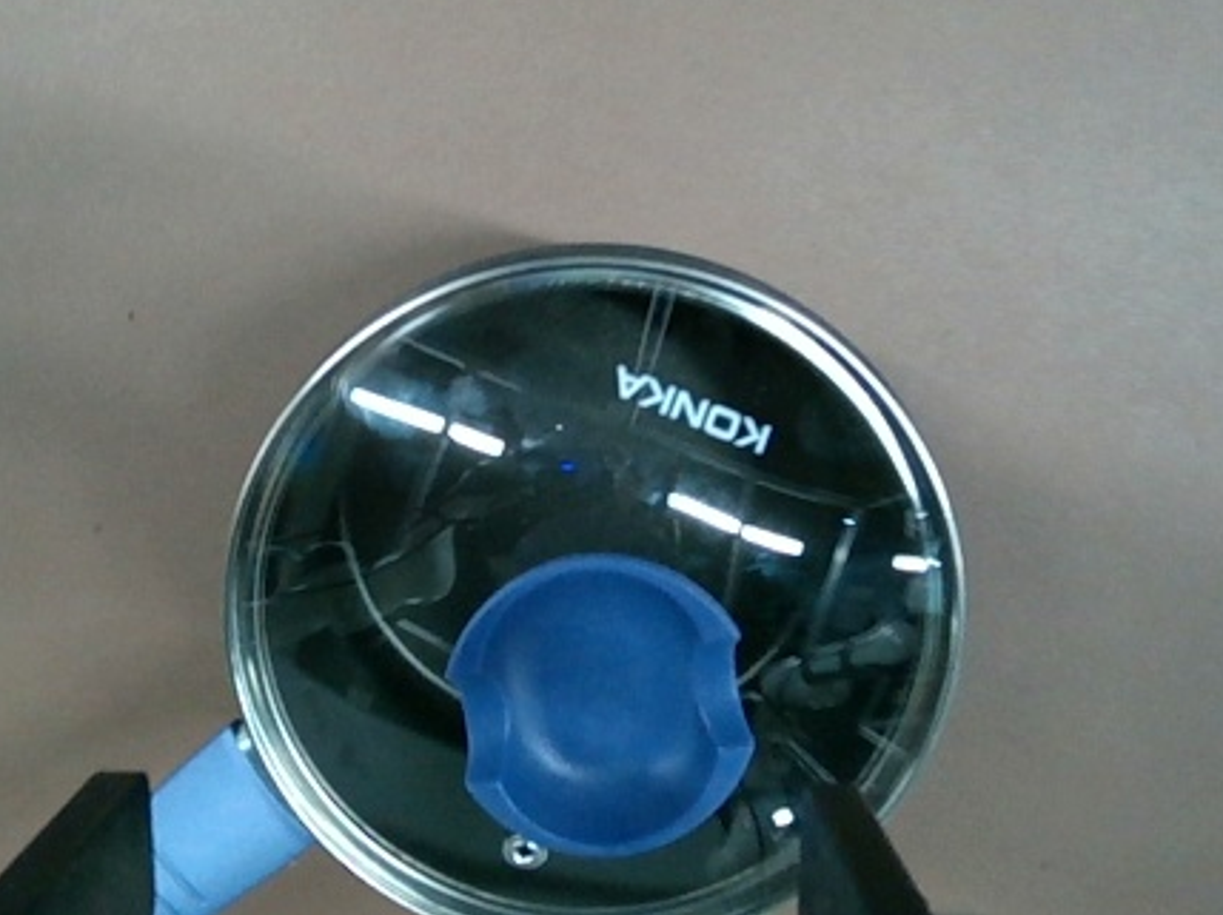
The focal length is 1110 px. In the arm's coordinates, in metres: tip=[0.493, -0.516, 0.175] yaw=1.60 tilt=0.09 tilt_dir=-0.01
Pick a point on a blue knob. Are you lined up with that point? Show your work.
Blue knob: at (594, 705)
Going straight down, the gripper lands at: (494, 712)
Error right in the image ≈ 0.019 m
Error up in the image ≈ -0.001 m
Image right, in the arm's axes = (cos(yaw), sin(yaw)) = (cos(1.60), sin(1.60)) = (-0.029, 1.000)
Image up, in the arm's axes = (-sin(yaw), cos(yaw)) = (-1.000, -0.029)
Move = error right * image right + error up * image up = 0.019 * (-0.029, 1.000) + (-0.001) * (-1.000, -0.029) = (0.000, 0.019) m
Goal = tip + move = (0.493, -0.516) + (0.000, 0.019) = (0.493, -0.497) m
Length of the move = sqrt(0.000^2 + 0.019^2) = 0.019 m
Lined up (within 0.02 m)? 0.019 < 0.02, so yes
